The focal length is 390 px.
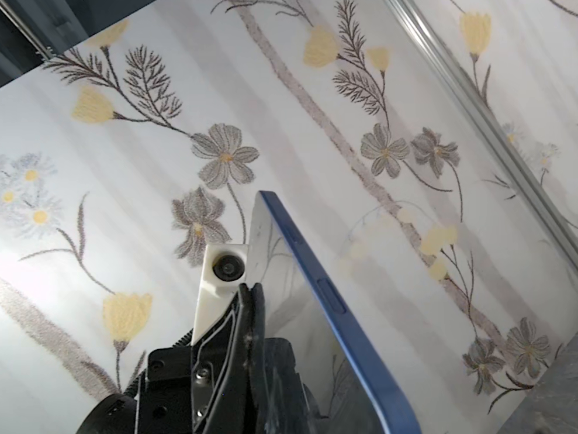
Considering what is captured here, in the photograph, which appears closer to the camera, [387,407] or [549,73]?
[387,407]

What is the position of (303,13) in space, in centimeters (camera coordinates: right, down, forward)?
(3.4, -35.9, 77.9)

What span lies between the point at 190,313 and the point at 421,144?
513 mm

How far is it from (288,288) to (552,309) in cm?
82.7

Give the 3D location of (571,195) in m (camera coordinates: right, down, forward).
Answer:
(0.552, -0.042, 0.684)

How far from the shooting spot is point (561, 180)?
2.258 ft

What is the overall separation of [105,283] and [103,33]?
1.258 ft

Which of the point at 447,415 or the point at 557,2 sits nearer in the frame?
the point at 557,2

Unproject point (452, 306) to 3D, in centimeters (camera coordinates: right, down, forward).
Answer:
(32.2, 16.5, 72.8)

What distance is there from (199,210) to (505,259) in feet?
1.96

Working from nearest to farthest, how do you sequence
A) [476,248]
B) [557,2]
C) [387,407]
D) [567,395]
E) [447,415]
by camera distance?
[387,407] → [557,2] → [567,395] → [447,415] → [476,248]

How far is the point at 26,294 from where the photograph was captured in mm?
675

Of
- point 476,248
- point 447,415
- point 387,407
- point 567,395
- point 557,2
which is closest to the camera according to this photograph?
point 387,407

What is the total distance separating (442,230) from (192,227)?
18.15 inches

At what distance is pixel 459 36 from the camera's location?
0.72 meters

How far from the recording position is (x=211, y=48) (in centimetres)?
75.6

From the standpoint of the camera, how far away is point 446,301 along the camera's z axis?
2.391 feet

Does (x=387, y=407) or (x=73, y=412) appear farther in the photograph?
(x=73, y=412)

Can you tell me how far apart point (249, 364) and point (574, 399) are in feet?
2.16

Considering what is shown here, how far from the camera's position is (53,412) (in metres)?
0.65

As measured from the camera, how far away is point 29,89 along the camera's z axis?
72.0 cm

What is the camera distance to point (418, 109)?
2.538 ft

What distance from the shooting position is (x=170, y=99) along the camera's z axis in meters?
0.74
